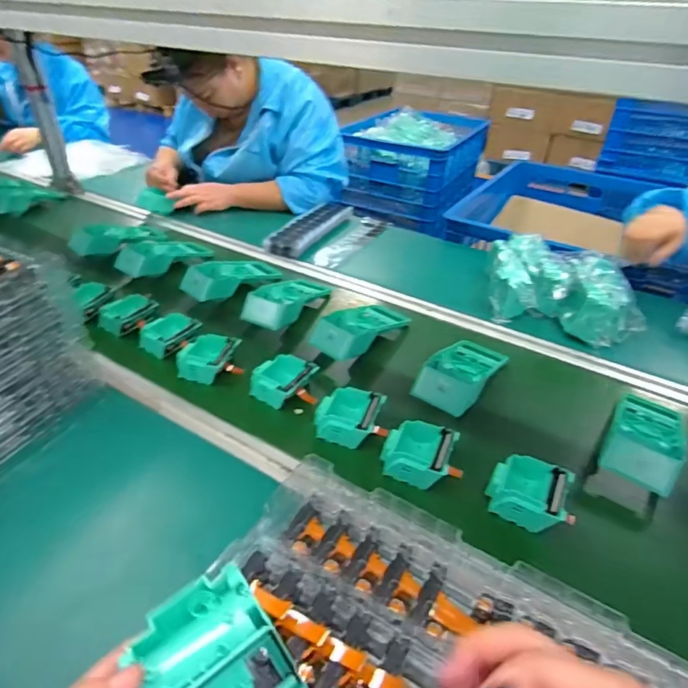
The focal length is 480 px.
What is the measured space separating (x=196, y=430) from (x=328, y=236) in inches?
26.00

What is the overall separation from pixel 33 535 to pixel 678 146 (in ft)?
6.67

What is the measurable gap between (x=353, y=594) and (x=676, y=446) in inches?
19.17

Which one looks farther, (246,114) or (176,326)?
(246,114)

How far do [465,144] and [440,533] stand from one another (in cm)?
207.4

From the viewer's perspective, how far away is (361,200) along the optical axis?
2125 mm

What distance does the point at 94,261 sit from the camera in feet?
3.38

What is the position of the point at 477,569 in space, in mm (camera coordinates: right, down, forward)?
(117, 197, 417)

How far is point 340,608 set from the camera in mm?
387

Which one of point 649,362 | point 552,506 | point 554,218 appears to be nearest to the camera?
point 552,506

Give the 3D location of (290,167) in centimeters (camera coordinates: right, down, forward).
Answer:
(-14.3, -47.4, 127.7)

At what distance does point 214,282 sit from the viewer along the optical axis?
88.0 cm

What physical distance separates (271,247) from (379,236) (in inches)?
10.96

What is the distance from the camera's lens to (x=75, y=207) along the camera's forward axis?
135.7 cm

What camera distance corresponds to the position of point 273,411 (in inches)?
26.77

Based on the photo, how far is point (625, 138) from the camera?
5.506ft

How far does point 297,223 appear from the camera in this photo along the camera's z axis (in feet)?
3.83

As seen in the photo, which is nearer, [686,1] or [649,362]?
[686,1]

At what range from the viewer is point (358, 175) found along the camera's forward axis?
2.07 metres

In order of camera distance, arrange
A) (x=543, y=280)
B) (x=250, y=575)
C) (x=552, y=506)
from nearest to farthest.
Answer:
(x=250, y=575)
(x=552, y=506)
(x=543, y=280)

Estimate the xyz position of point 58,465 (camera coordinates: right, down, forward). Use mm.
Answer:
(-367, 156, 611)

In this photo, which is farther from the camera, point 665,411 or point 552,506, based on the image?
point 665,411

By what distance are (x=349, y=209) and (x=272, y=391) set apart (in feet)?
2.48
